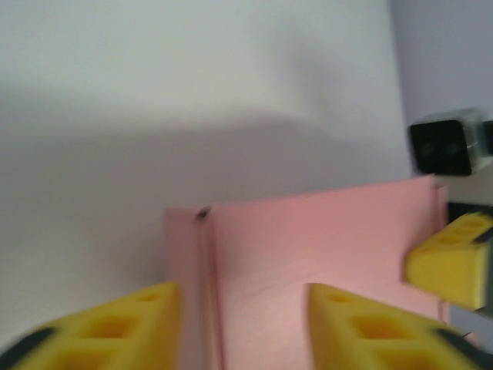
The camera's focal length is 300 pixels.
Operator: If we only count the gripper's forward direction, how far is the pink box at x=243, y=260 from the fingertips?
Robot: Approximately 18 mm.
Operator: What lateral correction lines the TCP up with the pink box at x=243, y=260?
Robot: Left 2 mm.
